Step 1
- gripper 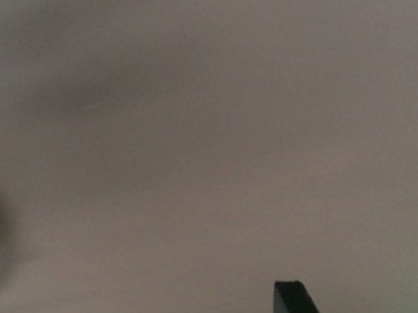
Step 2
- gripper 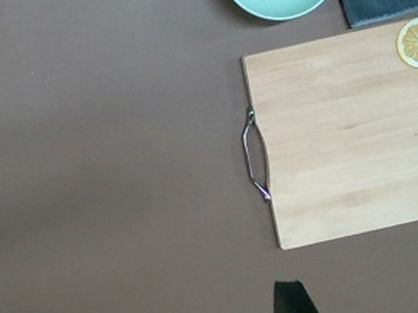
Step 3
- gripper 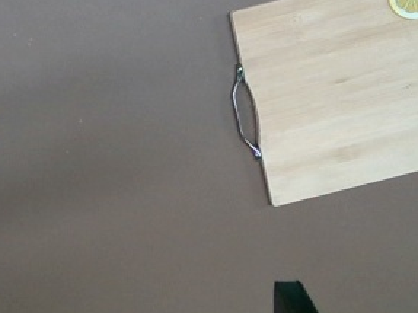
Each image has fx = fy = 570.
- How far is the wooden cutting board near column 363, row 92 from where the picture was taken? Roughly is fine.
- 66 cm.
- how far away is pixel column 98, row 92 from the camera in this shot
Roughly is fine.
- 63 cm.
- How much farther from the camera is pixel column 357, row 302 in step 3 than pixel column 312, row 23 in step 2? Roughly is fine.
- 10 cm.
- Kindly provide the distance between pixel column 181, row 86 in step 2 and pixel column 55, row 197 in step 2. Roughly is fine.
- 20 cm.
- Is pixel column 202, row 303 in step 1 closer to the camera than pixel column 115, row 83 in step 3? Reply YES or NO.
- YES.
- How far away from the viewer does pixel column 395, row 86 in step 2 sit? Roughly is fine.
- 67 cm.
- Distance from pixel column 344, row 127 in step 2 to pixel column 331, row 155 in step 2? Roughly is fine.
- 4 cm.
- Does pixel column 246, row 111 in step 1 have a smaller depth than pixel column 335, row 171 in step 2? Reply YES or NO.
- YES.
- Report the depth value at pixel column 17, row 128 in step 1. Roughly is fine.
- 40 cm.
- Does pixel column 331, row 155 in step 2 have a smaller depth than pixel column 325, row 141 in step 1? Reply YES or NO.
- NO.
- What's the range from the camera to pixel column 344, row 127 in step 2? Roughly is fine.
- 67 cm.
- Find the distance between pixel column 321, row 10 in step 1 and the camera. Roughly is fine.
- 34 cm.
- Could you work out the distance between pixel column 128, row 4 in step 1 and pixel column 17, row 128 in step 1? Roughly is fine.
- 13 cm.
